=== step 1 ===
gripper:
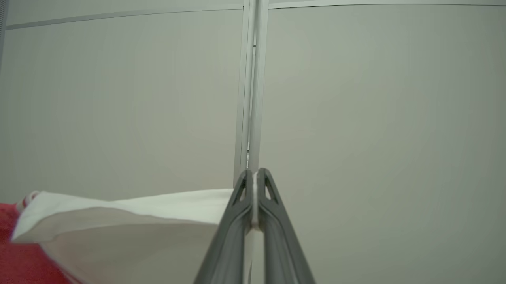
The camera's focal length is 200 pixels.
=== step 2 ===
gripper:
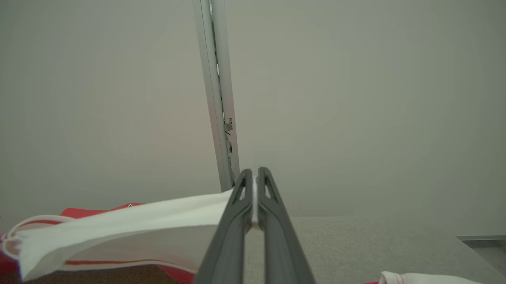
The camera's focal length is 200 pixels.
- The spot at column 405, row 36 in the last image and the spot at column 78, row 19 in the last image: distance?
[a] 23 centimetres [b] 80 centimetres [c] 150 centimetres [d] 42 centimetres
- [b]
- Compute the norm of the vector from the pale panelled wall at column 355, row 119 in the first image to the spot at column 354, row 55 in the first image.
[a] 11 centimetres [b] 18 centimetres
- [b]
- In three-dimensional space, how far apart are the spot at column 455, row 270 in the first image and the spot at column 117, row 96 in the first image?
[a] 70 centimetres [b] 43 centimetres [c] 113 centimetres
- [c]
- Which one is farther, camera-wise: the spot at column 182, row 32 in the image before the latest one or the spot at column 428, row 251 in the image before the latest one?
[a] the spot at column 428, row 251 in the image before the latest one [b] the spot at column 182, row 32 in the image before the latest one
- [b]
